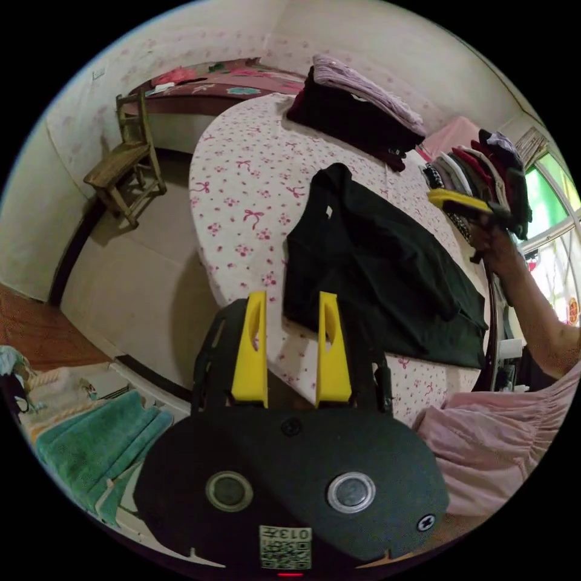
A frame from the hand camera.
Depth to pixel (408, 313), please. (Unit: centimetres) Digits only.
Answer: 25.0
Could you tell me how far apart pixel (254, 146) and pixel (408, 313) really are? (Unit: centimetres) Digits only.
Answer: 41.9
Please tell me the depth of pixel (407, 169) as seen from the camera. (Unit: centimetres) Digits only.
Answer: 45.7
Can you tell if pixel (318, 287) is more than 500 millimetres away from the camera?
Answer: Nope.
